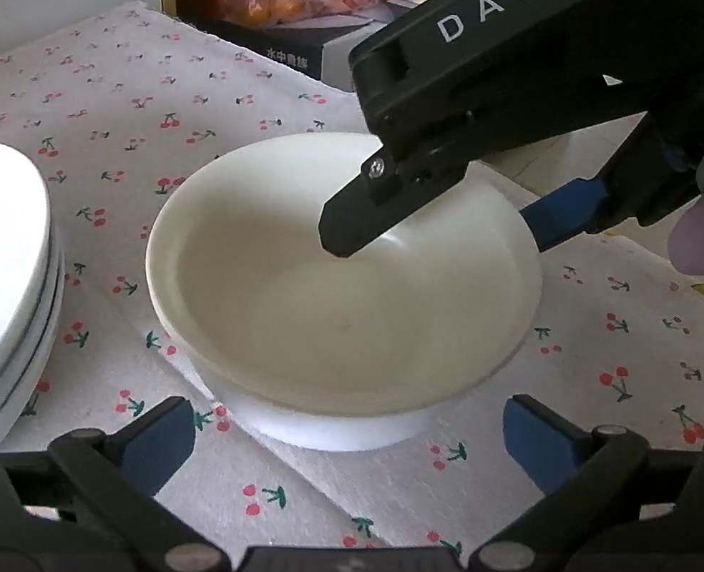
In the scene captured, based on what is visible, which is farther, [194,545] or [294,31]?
[294,31]

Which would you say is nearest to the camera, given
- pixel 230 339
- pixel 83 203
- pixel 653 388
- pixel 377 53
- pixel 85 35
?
pixel 377 53

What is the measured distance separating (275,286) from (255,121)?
15.3 cm

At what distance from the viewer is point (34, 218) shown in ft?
0.54

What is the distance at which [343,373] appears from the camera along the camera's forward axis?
0.17 metres

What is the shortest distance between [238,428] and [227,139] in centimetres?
17.8

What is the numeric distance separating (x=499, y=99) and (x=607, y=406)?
0.14m

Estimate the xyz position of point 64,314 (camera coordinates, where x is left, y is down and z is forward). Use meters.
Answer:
(0.116, 0.012, 0.193)

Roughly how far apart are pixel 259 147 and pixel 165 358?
0.08m

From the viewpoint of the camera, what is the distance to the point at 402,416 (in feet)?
0.40

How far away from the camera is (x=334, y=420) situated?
0.12 m

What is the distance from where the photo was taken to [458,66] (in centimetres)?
8.6

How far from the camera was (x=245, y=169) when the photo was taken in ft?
0.60

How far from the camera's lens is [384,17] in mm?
658

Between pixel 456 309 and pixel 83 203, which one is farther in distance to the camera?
pixel 83 203

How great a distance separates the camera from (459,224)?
0.603 ft

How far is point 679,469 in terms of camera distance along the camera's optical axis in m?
0.08

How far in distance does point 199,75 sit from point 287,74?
6.1cm

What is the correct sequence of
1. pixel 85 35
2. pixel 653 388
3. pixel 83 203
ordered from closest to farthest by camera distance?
pixel 653 388, pixel 83 203, pixel 85 35

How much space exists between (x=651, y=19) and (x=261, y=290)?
0.472ft

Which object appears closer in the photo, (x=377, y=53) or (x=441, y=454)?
(x=377, y=53)

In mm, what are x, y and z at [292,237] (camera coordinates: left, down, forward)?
(22, -18, 194)

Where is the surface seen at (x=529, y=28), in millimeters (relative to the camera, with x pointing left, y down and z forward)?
(-30, -43, 78)
